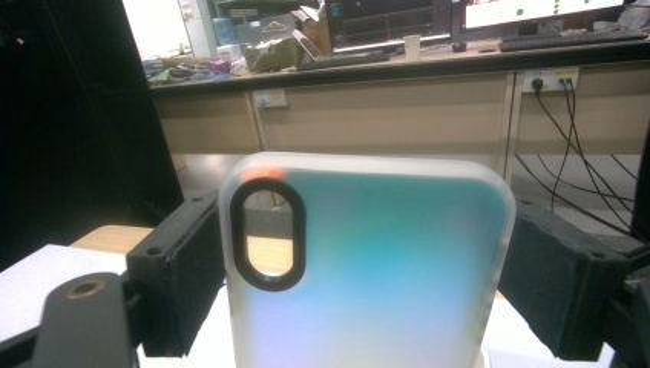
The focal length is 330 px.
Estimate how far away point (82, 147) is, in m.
1.368
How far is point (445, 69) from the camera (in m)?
1.290
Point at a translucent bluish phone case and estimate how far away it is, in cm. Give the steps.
Location: (368, 269)
Edges: (224, 259), (503, 259)
Apparent span = 503 - 224 = 279 px
Actual span ≈ 6.8 cm
Depth = focal length * actual span / apparent span = 330 * 6.8 / 279 = 8.0 cm
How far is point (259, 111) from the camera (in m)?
1.703
